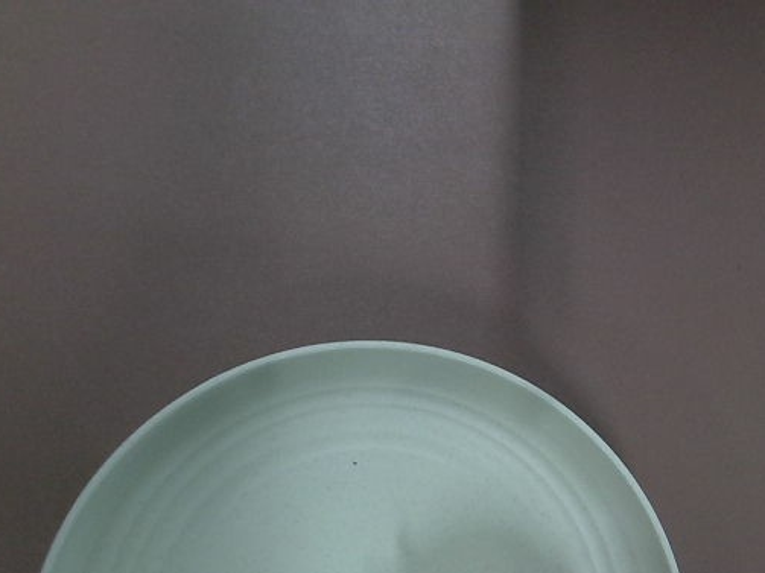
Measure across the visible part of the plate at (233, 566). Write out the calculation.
Real size ≈ 20.8 cm
Opposite edges: (58, 535), (663, 535)
Apparent size = 663 − 58 = 605 px
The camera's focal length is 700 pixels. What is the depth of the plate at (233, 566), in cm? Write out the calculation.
Distance = focal length × real size ÷ apparent size = 700 × 20.8 ÷ 605 = 24.1 cm
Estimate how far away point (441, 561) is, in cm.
26.7
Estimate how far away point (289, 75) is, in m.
0.269
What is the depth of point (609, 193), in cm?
28.3
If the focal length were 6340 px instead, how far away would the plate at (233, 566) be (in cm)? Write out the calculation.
Distance = focal length × real size ÷ apparent size = 6340 × 20.8 ÷ 605 = 218.0 cm
